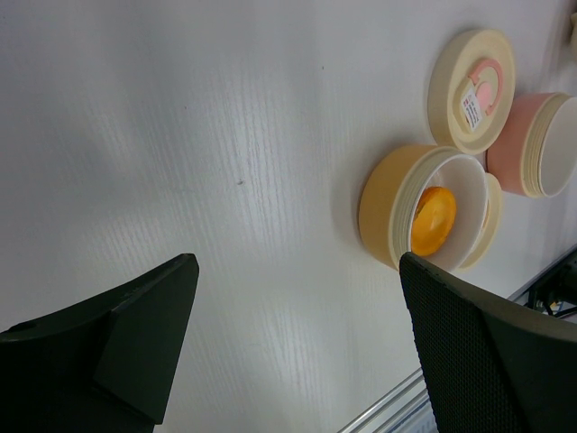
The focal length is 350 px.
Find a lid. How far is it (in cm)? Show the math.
Position in the image: (491, 221)
Edges: (473, 265), (498, 180)
Apparent span = √((498 - 473)² + (265 - 180)²) = 89 px
Physical span ≈ 10.1 cm
Depth = focal length × physical span / apparent span = 350 × 10.1 / 89 = 39.7 cm
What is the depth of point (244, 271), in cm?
25.6
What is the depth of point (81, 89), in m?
0.17
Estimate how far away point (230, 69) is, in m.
0.21
